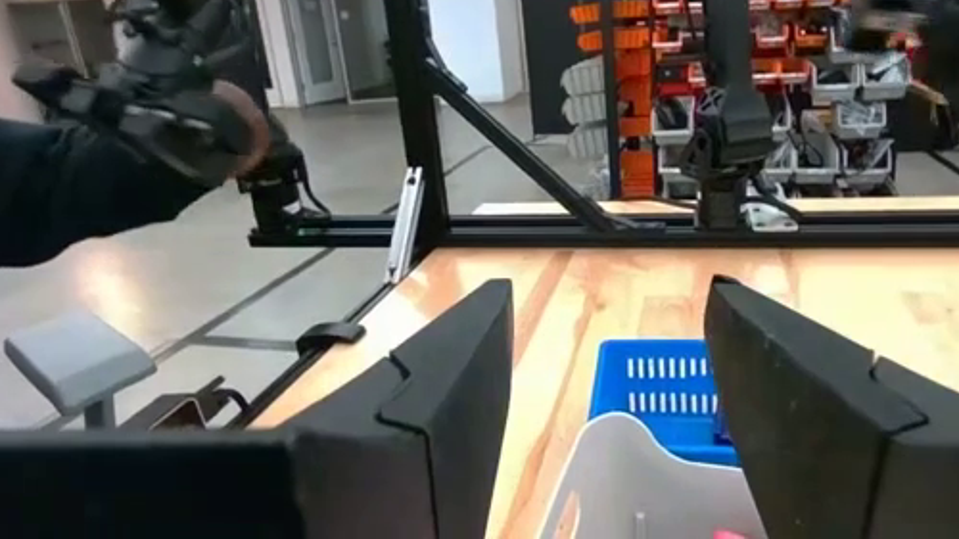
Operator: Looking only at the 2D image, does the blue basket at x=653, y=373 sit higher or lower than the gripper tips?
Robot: lower
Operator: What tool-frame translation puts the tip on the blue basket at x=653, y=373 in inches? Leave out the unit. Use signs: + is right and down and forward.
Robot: (+2.3, +7.9, +9.9)
